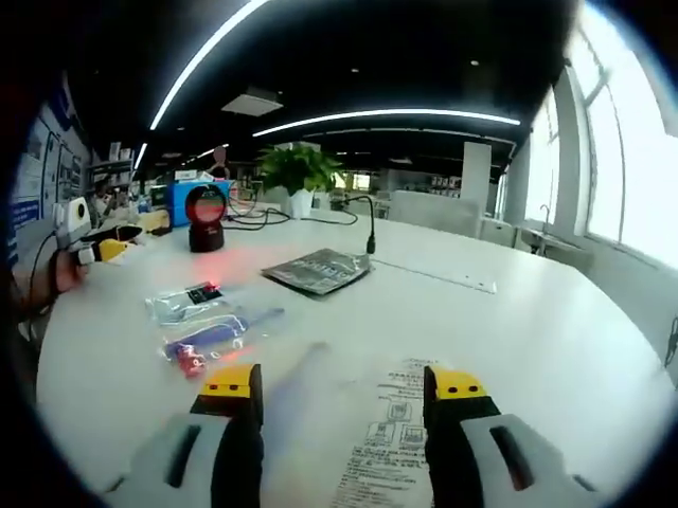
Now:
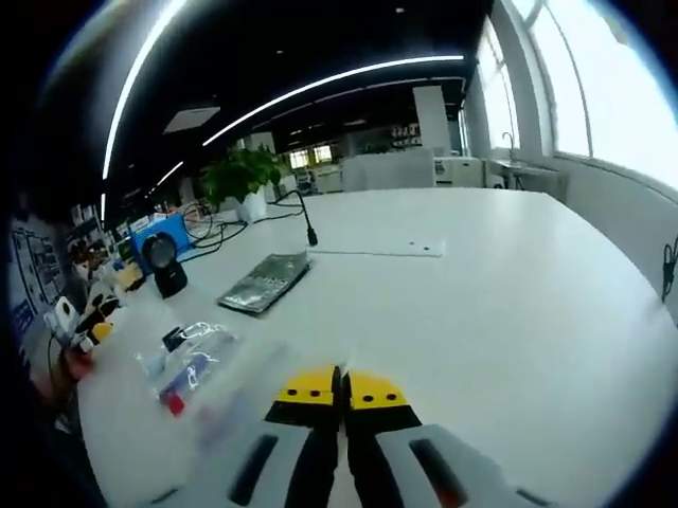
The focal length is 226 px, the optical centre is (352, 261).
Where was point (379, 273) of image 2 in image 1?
[442, 293]
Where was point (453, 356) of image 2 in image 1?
[521, 370]
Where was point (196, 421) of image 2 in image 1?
hidden
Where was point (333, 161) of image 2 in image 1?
[370, 191]
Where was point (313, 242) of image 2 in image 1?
[369, 251]
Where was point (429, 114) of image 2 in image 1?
[473, 171]
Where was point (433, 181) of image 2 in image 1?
[475, 233]
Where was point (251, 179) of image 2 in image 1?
[309, 176]
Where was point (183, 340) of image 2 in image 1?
[217, 296]
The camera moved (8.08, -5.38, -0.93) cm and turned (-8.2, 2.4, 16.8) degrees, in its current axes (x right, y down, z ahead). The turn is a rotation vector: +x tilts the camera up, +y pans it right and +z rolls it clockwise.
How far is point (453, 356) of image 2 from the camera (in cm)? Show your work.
In image 1: (521, 370)
Lens distortion: too large to triangulate
Depth ≈ 17.3 cm
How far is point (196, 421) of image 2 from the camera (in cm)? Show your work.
In image 1: hidden, so can't triangulate
Depth ≈ 13.3 cm
